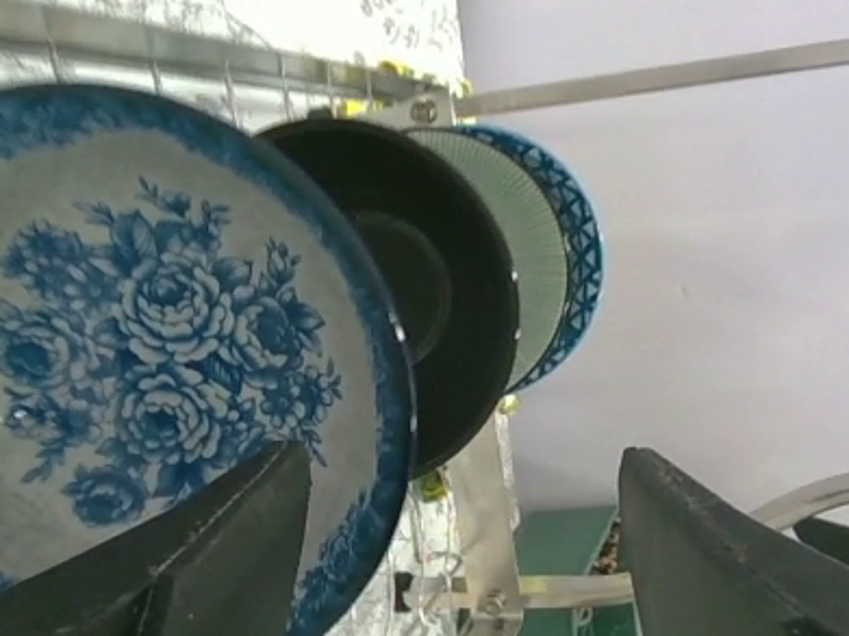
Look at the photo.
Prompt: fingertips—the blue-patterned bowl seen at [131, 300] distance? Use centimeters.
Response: 8.5 cm

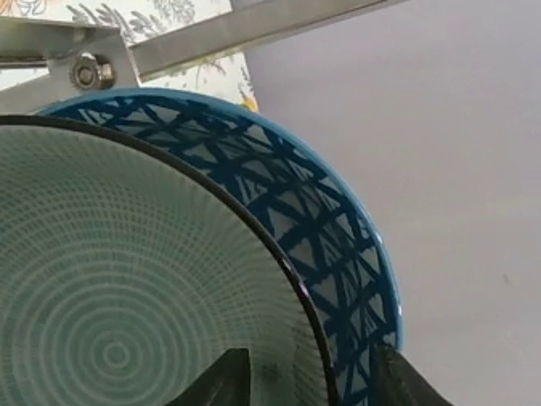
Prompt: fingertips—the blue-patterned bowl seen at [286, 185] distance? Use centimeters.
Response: 4.2 cm

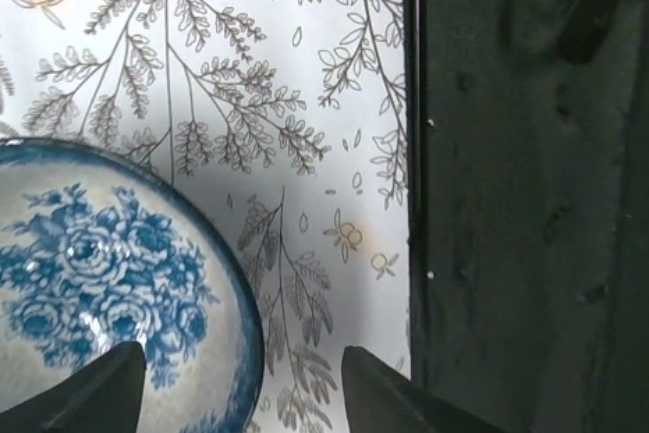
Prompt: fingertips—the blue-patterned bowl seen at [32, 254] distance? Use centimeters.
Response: 9.2 cm

